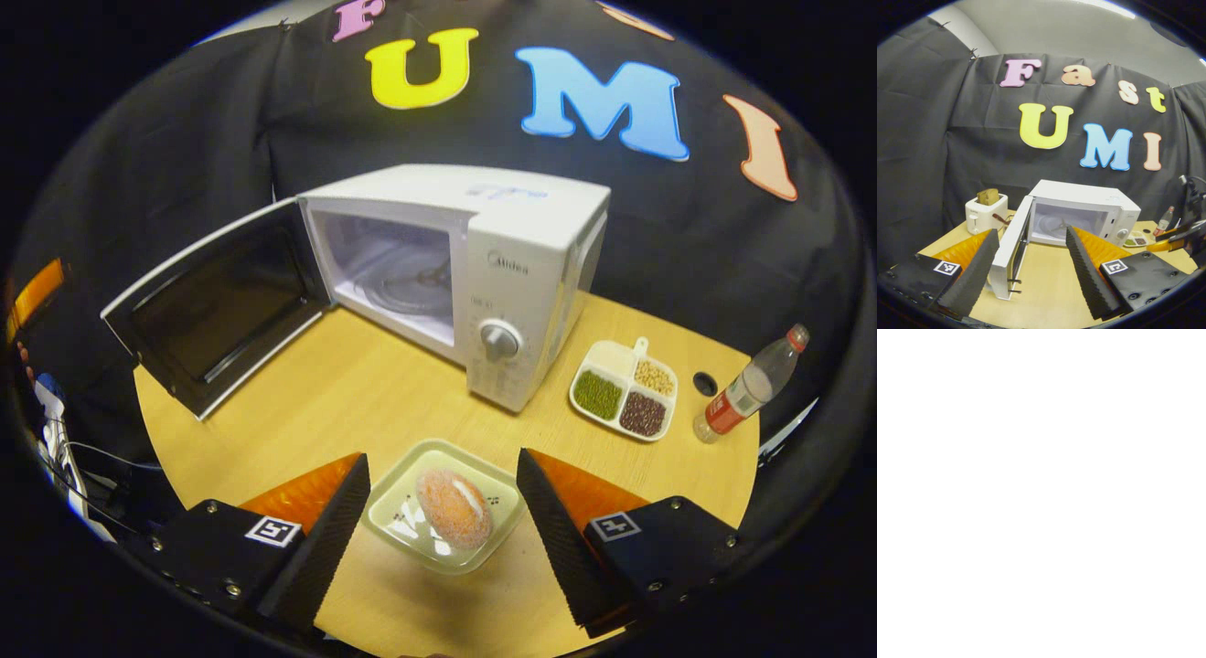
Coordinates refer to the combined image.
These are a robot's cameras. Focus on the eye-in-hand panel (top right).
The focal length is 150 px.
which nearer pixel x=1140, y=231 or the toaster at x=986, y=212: The toaster at x=986, y=212.
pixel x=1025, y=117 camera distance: 915 mm.
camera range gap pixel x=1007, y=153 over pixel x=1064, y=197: 384 mm.
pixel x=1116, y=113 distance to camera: 898 mm.
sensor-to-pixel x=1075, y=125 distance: 928 mm.
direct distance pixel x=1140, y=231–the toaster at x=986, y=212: 852 mm.
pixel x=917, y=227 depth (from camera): 582 mm.
